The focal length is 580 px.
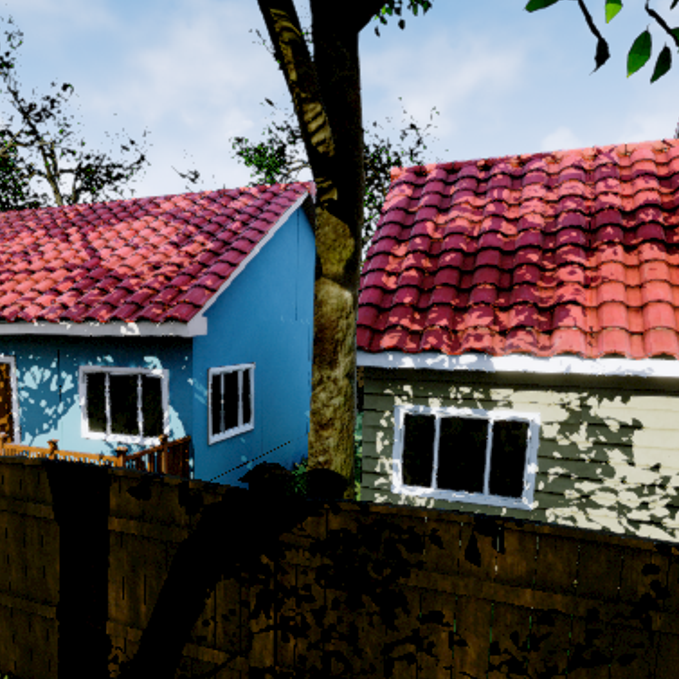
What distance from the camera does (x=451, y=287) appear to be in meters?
9.11

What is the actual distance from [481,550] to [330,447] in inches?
82.2

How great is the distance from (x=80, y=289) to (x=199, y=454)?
3943mm

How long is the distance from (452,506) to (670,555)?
5273mm

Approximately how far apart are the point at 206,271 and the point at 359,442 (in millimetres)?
9793

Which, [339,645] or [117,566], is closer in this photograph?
[339,645]

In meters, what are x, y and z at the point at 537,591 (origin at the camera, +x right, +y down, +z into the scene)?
(1.28, 1.66, 3.77)

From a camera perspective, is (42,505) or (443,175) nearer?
(42,505)

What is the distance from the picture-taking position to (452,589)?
392cm

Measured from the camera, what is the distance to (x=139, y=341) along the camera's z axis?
10061 millimetres

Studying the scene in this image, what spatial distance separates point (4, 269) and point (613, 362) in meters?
12.0

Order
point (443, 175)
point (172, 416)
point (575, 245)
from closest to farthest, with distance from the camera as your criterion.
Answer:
point (575, 245) → point (172, 416) → point (443, 175)

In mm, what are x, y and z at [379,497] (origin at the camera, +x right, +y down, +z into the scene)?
(602, 2536, 9045)

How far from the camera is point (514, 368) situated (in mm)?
8050

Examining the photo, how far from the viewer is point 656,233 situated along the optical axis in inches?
357

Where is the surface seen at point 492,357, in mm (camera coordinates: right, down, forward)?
(1995, 295, 8122)

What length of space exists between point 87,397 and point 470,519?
8709 mm

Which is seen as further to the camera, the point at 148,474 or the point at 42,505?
the point at 42,505

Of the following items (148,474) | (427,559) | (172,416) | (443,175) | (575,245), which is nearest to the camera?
(427,559)

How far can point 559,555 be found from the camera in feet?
12.4

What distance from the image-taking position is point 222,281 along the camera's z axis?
1016cm

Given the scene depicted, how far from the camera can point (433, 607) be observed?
157 inches

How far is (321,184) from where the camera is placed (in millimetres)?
5513
